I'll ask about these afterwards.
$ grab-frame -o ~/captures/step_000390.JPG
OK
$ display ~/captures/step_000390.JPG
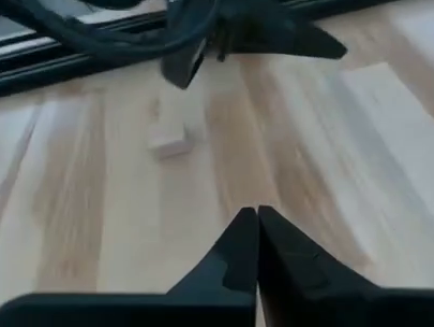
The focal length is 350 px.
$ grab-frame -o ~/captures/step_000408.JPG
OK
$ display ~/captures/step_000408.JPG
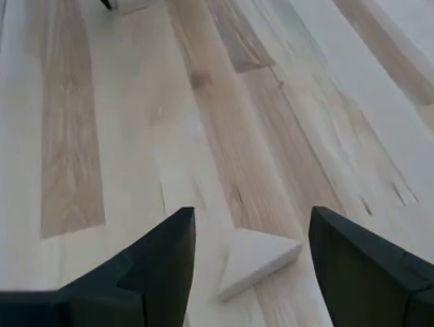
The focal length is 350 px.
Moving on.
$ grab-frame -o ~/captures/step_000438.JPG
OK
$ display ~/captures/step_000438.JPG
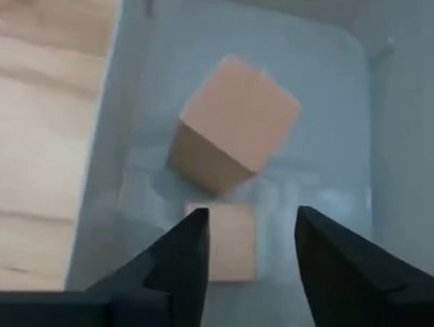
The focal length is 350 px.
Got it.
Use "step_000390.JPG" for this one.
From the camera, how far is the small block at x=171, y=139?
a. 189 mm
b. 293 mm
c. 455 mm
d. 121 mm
b
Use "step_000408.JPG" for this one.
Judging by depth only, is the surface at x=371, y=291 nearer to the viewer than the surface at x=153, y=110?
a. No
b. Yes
b
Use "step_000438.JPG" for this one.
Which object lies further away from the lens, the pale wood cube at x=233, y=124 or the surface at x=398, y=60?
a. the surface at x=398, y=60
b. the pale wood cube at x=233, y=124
a
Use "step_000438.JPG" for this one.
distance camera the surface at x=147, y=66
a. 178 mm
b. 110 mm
a
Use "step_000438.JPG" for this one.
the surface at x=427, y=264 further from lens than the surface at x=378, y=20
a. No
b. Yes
a
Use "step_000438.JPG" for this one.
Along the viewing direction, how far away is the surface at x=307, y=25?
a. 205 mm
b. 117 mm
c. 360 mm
a
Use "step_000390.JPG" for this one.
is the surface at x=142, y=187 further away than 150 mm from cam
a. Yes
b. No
a
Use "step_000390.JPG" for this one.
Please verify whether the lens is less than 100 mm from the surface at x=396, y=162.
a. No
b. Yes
a
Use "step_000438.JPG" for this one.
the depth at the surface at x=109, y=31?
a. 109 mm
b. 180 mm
b
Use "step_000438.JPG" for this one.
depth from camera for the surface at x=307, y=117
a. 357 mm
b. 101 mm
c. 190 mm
c
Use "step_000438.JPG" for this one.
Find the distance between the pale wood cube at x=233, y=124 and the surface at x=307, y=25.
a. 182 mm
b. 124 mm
b
